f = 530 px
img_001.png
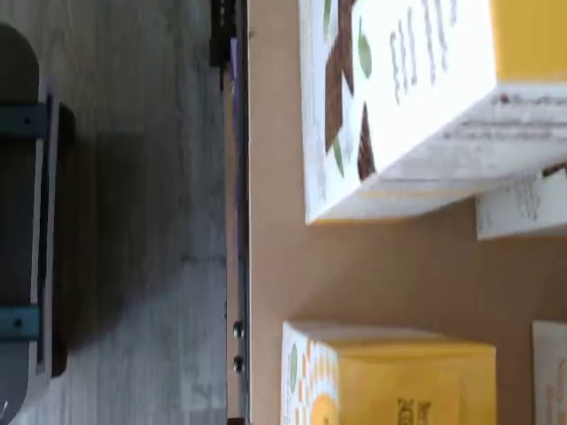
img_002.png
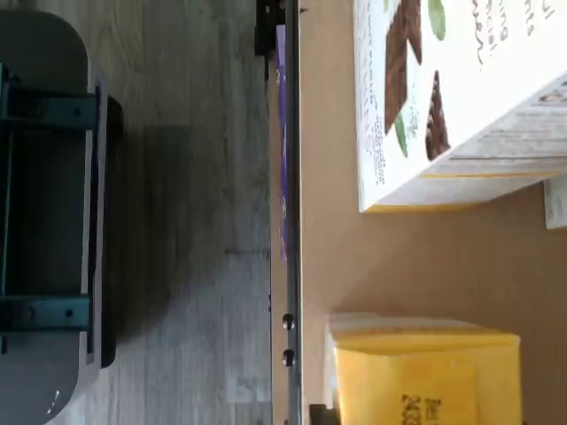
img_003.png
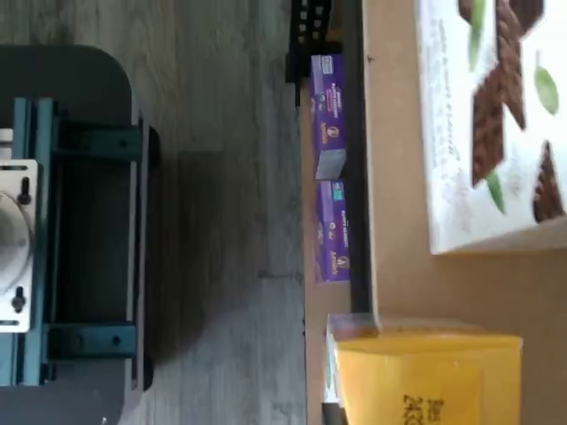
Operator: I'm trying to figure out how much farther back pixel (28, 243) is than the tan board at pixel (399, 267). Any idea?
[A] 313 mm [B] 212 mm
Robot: A
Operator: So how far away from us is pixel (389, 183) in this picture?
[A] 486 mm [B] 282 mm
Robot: B
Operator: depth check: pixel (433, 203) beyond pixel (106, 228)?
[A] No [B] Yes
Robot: A
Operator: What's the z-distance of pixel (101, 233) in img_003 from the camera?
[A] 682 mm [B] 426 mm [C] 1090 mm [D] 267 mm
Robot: A
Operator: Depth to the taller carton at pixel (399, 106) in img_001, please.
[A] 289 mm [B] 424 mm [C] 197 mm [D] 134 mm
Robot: D
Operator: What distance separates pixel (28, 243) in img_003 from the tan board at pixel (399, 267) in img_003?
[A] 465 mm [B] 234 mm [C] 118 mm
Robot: A
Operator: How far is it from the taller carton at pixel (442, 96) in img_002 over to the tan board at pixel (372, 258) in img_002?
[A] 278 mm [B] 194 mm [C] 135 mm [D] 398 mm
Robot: C
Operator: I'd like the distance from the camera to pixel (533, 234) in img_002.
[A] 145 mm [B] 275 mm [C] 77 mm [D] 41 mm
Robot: B
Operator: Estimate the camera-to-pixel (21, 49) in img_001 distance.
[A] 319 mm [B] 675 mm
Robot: B
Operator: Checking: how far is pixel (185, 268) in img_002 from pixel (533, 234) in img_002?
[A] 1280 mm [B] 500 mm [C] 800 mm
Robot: C
